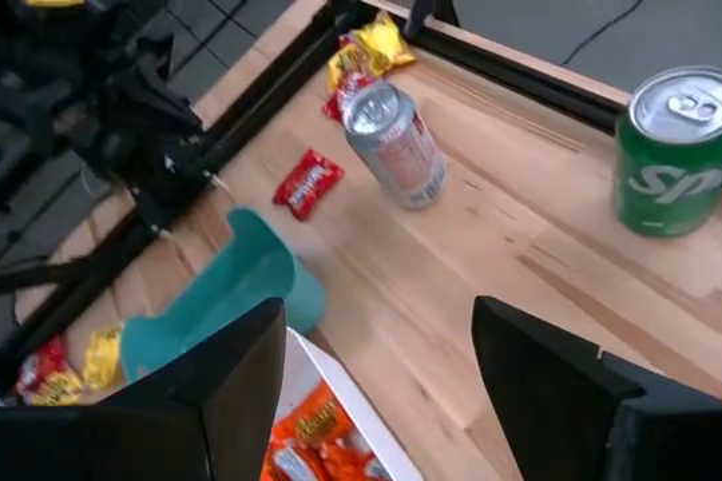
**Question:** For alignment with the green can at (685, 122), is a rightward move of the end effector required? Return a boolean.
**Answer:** true

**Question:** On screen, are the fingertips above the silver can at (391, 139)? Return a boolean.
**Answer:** False.

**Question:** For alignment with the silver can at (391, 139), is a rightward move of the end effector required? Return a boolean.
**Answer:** true

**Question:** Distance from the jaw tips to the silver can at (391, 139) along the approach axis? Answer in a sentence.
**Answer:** Looking down the gripper's axis, the fingertips are behind the silver can at (391, 139) by 26.9 cm.

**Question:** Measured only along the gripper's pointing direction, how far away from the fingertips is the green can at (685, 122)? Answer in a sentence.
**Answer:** To be level with the green can at (685, 122), the gripper must still advance 15.6 cm.

